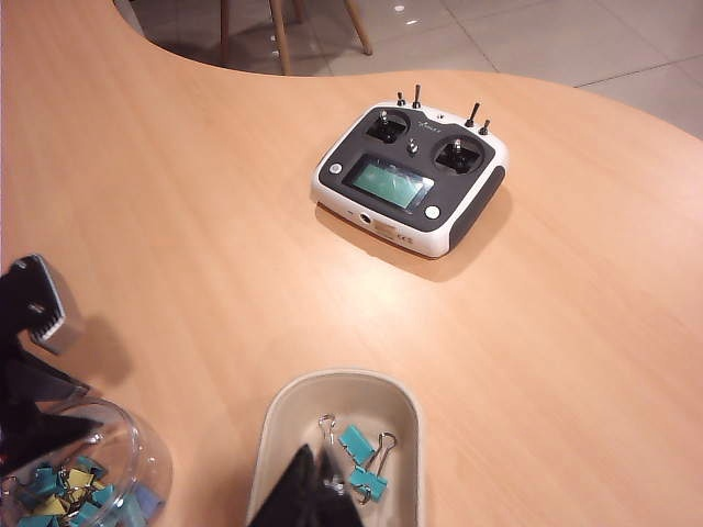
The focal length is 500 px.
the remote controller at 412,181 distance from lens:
0.492 m.
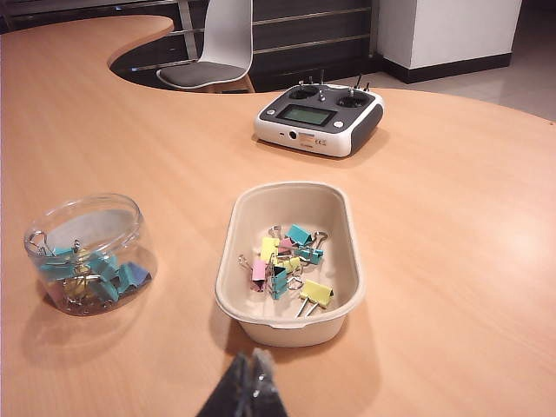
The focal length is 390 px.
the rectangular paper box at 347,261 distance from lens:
0.347 m.
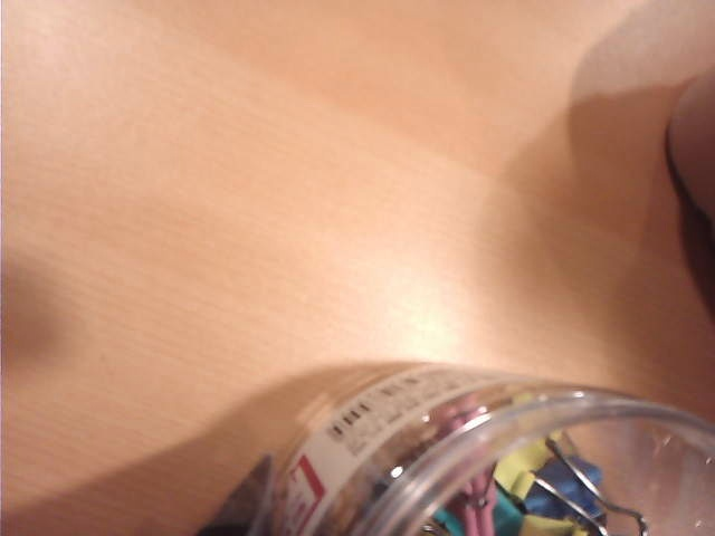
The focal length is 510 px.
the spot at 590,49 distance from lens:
0.163 m.
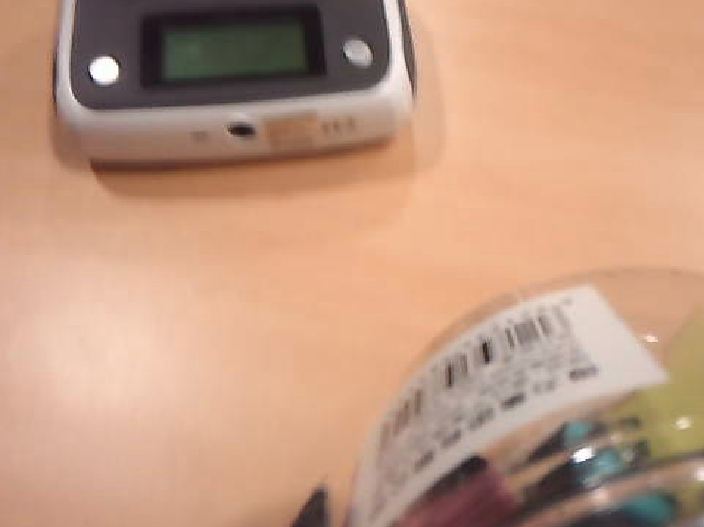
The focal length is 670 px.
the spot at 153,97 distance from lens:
0.312 m.
